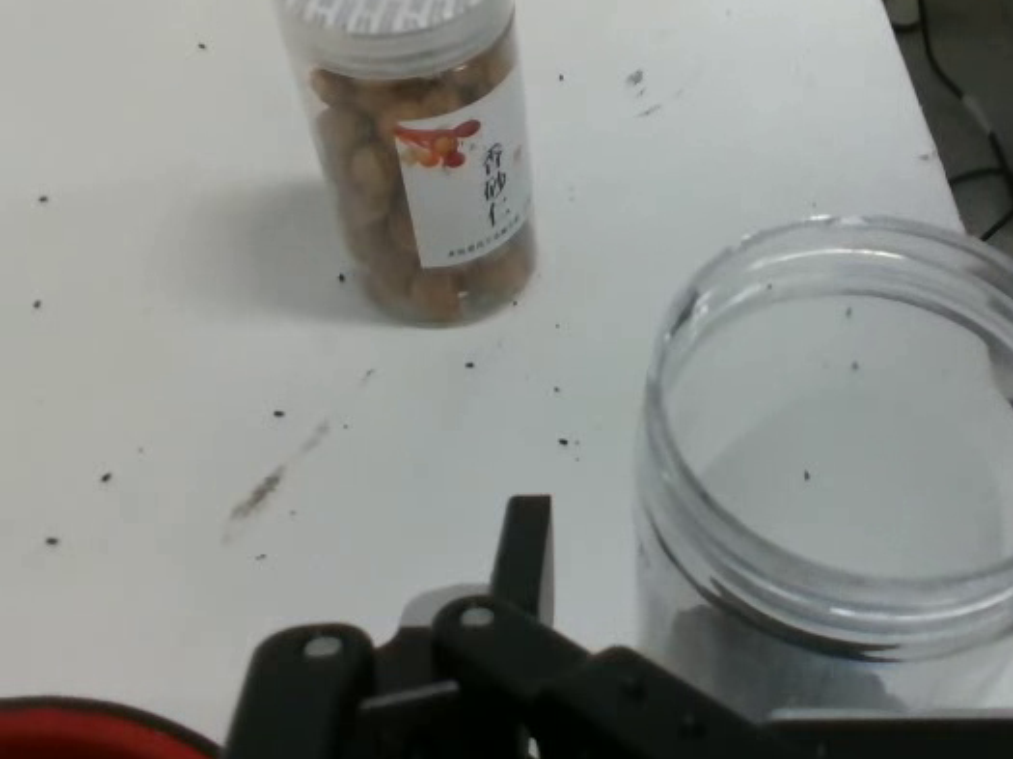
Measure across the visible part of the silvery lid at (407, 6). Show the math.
Physical size ≈ 6.0 cm
Edge pixels: (278, 6), (512, 6)
Size in the image = 512 - 278 = 234 px
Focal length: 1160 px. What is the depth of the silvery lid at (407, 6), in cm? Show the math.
Distance from the camera = focal length * physical size / size in the image = 1160 * 6.0 / 234 = 29.7 cm
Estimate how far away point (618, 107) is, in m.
0.452
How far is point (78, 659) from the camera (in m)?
0.323
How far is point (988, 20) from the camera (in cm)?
132.3
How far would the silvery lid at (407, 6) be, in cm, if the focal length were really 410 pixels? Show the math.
Distance from the camera = focal length * physical size / size in the image = 410 * 6.0 / 234 = 10.5 cm
